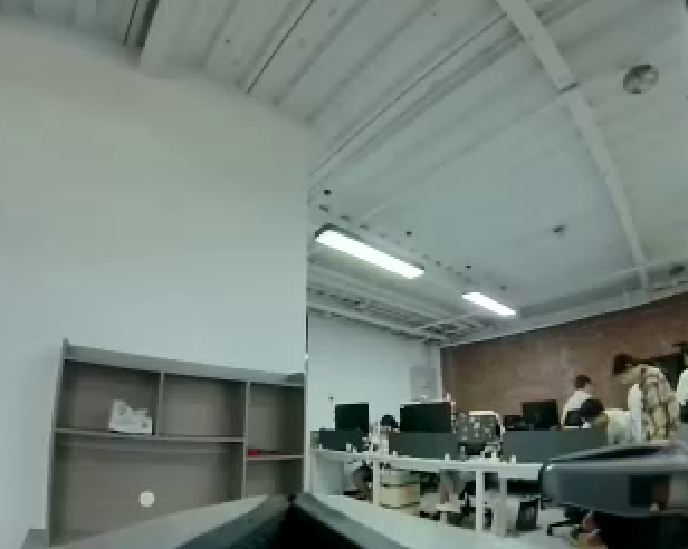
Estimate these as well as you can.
> The spot at (61,110) and the spot at (512,431): which one is nearer to the camera?
the spot at (61,110)
> Figure out whether the spot at (278,333) or the spot at (575,277) is nearer the camera.
the spot at (278,333)
> Which of these two is further from the camera: the spot at (456,362), the spot at (497,300)?
the spot at (456,362)
